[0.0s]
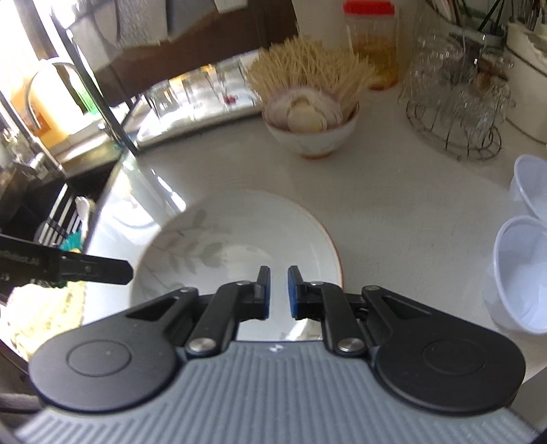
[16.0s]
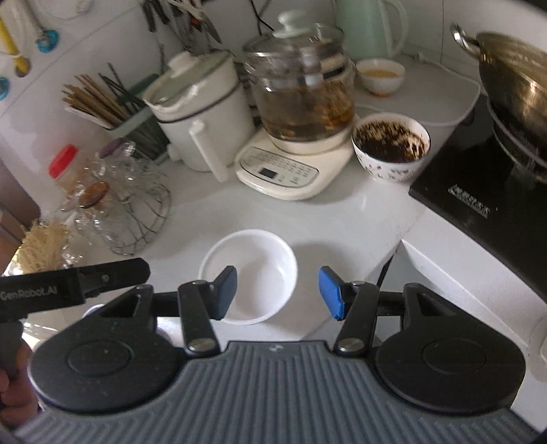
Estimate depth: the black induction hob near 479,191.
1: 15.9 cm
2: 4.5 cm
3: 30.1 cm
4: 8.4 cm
3
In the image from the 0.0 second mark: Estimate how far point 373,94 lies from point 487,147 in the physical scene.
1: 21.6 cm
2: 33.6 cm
1
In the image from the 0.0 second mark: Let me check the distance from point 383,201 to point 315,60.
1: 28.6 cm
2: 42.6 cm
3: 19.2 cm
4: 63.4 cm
3
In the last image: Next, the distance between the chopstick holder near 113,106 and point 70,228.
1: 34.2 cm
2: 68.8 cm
1
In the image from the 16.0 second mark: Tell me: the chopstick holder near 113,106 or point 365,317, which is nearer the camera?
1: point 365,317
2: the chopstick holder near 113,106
1
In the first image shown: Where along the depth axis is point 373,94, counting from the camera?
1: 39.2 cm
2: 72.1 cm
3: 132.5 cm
1
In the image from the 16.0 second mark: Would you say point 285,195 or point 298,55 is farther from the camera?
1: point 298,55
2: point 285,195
2
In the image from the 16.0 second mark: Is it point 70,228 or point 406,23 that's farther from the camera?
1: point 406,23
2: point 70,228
2
